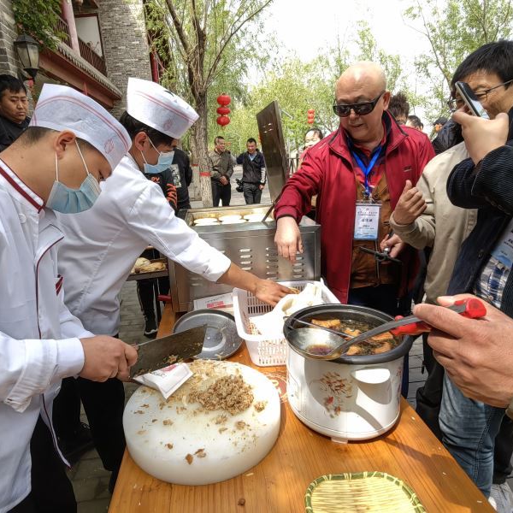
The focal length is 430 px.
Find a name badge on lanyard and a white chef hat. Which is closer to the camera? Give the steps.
Name badge on lanyard: at (367, 206), depth ≈ 136.3 cm
White chef hat: at (81, 120), depth ≈ 84.1 cm
Compare the depths: 84.1 < 136.3
Closer: white chef hat
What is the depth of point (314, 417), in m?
0.809
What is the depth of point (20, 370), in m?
0.681
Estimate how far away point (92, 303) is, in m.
1.188
